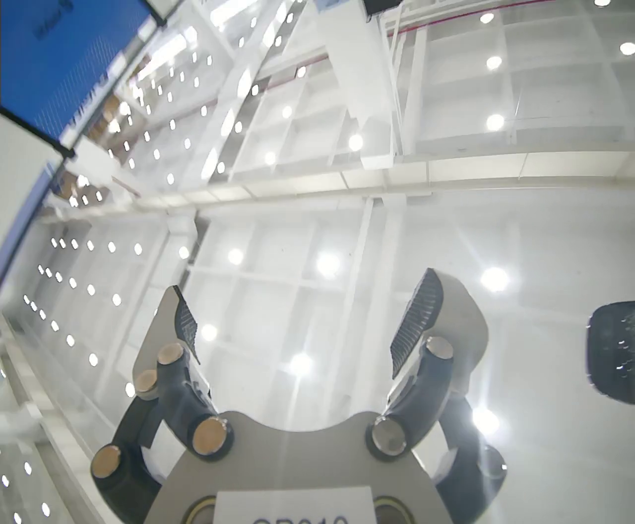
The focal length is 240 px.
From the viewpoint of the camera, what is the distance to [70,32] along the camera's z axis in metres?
1.360

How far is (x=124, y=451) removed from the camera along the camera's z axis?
6.3cm

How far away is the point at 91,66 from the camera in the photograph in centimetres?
151.7

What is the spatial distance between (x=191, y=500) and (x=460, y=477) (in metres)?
0.067

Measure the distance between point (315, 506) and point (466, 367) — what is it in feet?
0.177

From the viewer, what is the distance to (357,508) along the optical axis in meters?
0.046

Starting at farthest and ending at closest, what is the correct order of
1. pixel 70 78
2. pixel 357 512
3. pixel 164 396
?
1. pixel 70 78
2. pixel 164 396
3. pixel 357 512

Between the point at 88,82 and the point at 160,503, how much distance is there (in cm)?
252.7

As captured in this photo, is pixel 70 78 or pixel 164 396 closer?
pixel 164 396

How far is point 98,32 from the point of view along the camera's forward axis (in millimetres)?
1492

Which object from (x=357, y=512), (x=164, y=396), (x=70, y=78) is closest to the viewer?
(x=357, y=512)

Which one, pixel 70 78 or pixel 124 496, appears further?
pixel 70 78

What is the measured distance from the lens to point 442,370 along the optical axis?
0.068 metres

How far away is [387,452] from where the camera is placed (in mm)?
51

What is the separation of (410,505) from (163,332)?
0.090 m

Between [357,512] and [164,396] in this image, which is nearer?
[357,512]

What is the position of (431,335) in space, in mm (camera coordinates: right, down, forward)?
(40, 23, 77)

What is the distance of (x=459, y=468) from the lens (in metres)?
0.062

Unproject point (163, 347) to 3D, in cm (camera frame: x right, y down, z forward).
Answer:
(-5.0, 2.9, 8.2)

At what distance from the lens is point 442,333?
2.99 inches

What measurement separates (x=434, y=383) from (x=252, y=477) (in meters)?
0.051

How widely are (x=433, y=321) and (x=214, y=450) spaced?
0.234 feet

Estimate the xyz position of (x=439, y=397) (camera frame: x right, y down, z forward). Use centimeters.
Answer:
(3.5, 3.6, 6.3)
